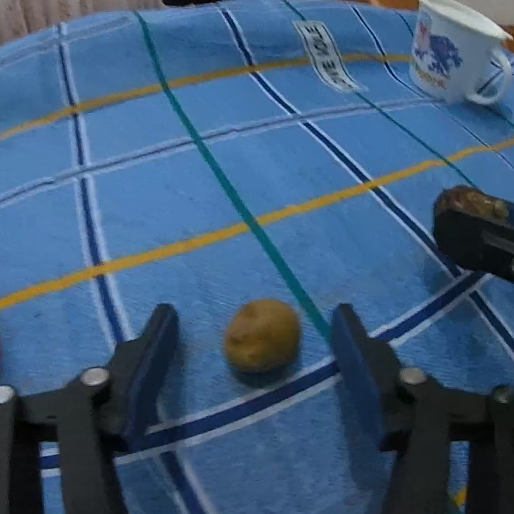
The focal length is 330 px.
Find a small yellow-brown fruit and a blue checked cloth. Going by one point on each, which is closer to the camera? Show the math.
Small yellow-brown fruit: pixel (261, 337), depth ≈ 11.0 cm
Blue checked cloth: pixel (94, 189), depth ≈ 17.8 cm
Compare the depths: 11.0 < 17.8
Closer: small yellow-brown fruit
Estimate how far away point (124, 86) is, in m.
0.242
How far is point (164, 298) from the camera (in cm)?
13.7
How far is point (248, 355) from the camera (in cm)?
11.0
